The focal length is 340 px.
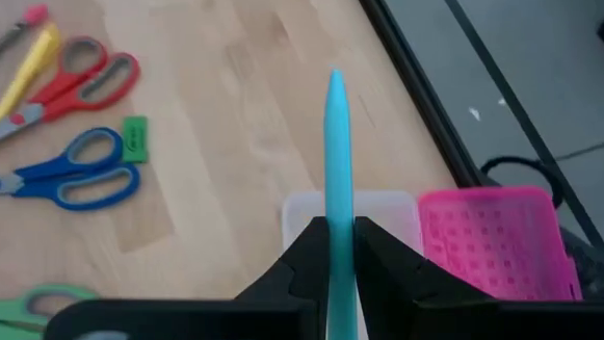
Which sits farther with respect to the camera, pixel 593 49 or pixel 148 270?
pixel 593 49

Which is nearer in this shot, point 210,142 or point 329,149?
point 329,149

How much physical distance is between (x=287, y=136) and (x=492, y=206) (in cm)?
22.2

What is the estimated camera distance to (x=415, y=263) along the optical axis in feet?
0.234

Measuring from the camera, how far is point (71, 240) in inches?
11.52

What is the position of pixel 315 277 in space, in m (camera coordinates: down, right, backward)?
(0.021, 0.003, -0.066)

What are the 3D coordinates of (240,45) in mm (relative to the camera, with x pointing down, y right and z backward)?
(-142, -70, -384)

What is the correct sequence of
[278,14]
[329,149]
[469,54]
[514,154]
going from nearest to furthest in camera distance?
[329,149] < [278,14] < [514,154] < [469,54]

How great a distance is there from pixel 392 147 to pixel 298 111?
0.113 meters

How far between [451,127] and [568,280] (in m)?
0.186

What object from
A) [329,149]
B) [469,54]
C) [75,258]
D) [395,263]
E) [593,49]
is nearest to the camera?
[395,263]

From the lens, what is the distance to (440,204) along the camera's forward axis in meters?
0.339

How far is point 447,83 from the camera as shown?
151.8 cm

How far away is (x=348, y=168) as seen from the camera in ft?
0.350

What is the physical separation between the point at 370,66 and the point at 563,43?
195.6cm

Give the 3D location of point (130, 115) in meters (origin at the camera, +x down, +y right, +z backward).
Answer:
(-0.054, -0.171, -0.336)

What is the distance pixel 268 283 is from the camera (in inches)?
2.50

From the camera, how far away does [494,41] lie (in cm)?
166.3

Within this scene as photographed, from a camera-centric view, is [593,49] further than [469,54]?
Yes

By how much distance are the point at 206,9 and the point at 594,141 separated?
192.4cm

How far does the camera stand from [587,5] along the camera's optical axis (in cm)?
188.5

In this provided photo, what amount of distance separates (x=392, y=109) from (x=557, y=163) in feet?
5.053

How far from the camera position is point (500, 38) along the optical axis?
1.676 meters
